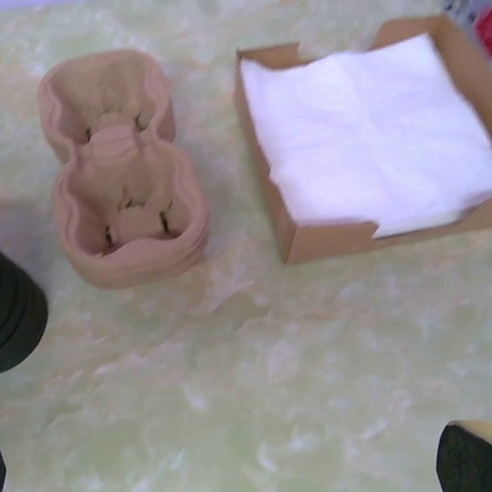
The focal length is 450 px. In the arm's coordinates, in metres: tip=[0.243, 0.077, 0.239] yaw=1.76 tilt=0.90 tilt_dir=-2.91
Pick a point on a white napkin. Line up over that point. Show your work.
White napkin: pixel (369, 136)
Where the gripper would land: (238, 481)
Offset right in the picture ≈ 0.127 m
Offset up in the picture ≈ 0.270 m
Picture right, in the arm's axes = (cos(yaw), sin(yaw)) = (cos(1.76), sin(1.76)) = (-0.188, 0.982)
Picture up, in the arm's axes = (-sin(yaw), cos(yaw)) = (-0.982, -0.188)
Move = offset right * picture right + offset up * picture up = 0.127 * (-0.188, 0.982) + 0.270 * (-0.982, -0.188) = (-0.289, 0.074) m
New position = tip + move = (0.243, 0.077) + (-0.289, 0.074) = (-0.046, 0.151) m
Distance to move = sqrt((-0.289)^2 + 0.074^2) = 0.298 m
Lined up before the move (within 0.02 m)? 0.298 >= 0.02, so no
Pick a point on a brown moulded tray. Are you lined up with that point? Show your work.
Brown moulded tray: pixel (131, 205)
Where the gripper would land: (238, 481)
Offset right in the picture ≈ -0.077 m
Offset up in the picture ≈ 0.205 m
Picture right, in the arm's axes = (cos(yaw), sin(yaw)) = (cos(1.76), sin(1.76)) = (-0.188, 0.982)
Picture up, in the arm's axes = (-sin(yaw), cos(yaw)) = (-0.982, -0.188)
Move = offset right * picture right + offset up * picture up = -0.077 * (-0.188, 0.982) + 0.205 * (-0.982, -0.188) = (-0.187, -0.114) m
New position = tip + move = (0.243, 0.077) + (-0.187, -0.114) = (0.056, -0.037) m
Distance to move = sqrt((-0.187)^2 + (-0.114)^2) = 0.219 m
Lined up (within 0.02 m)? 0.219 >= 0.02, so no
